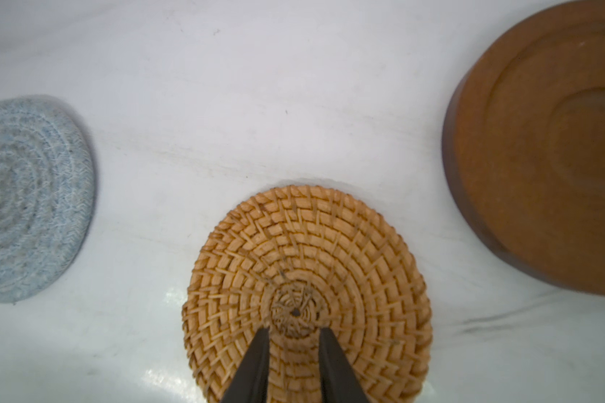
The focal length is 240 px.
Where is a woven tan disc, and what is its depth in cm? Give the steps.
Location: (304, 263)
Opposite edges: (182, 309), (430, 309)
Apparent size = 430 − 182 = 248 px
Actual size ≈ 10.4 cm
Depth = focal length × actual size / apparent size = 240 × 10.4 / 248 = 10.1 cm
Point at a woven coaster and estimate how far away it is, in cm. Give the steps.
Location: (22, 157)
Opposite edges: (23, 98), (23, 298)
Apparent size = 298 − 98 = 200 px
Actual size ≈ 10.5 cm
Depth = focal length × actual size / apparent size = 240 × 10.5 / 200 = 12.6 cm
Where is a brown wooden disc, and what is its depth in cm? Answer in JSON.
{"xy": [546, 125], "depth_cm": 9.8}
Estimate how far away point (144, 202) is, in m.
0.126
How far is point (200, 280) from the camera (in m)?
0.110
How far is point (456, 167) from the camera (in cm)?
10.1
